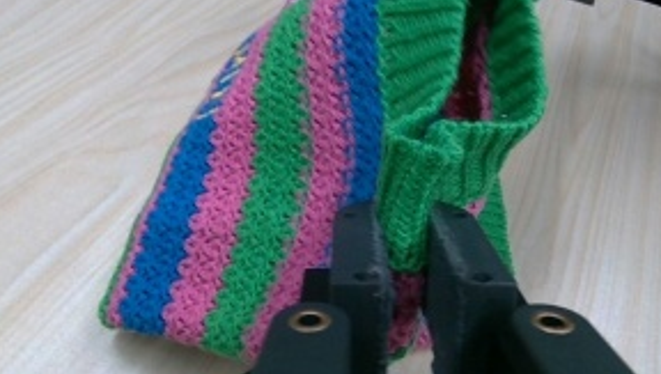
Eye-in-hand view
Where along the depth axis is the tabletop near column 10, row 108, counting from the camera?
=> 21.6 cm.
How far is pixel column 76, row 145 from where the picture was taken?
=> 20.5 cm.
Work out how far pixel column 127, row 88 is from the camera's viewpoint.
=> 23.3 cm.
What is the depth value of pixel column 290, row 168?
=> 11.7 cm.
How far into the scene is pixel column 3, row 79, counting from the camera?
=> 22.8 cm.
